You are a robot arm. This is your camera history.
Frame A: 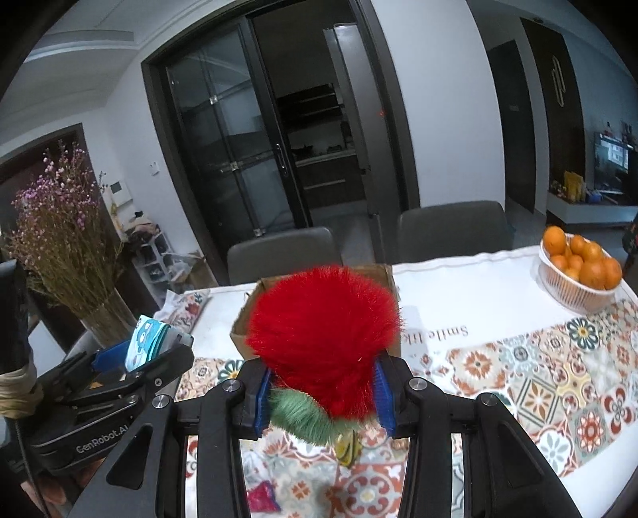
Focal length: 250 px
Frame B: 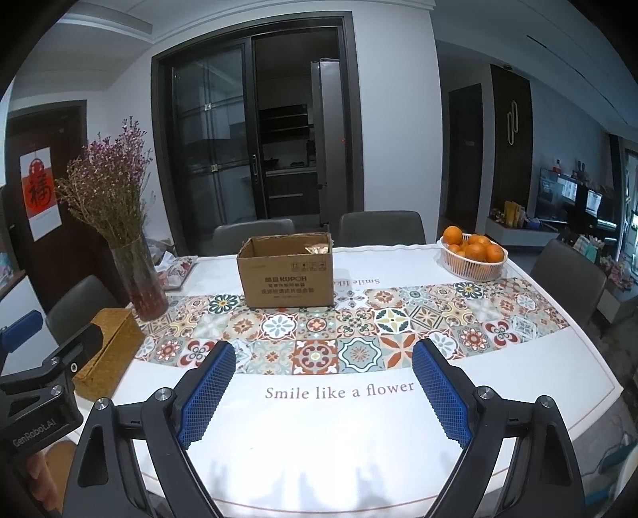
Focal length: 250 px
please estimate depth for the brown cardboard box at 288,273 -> The image puts the brown cardboard box at 288,273 at a depth of 23.0 in.
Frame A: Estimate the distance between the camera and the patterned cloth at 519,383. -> The patterned cloth at 519,383 is at a depth of 10.7 in.
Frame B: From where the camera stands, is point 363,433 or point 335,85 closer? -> Of point 335,85 and point 363,433, the one nearer the lens is point 363,433.
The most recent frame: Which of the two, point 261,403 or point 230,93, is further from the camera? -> Looking at point 261,403 and point 230,93, the one further back is point 230,93.
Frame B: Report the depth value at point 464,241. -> Point 464,241 has a depth from the camera of 31.7 in.
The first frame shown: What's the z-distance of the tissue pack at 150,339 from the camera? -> The tissue pack at 150,339 has a depth from the camera of 5.4 in.
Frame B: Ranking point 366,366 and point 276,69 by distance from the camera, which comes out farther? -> For point 366,366 versus point 276,69, the deeper object is point 276,69.
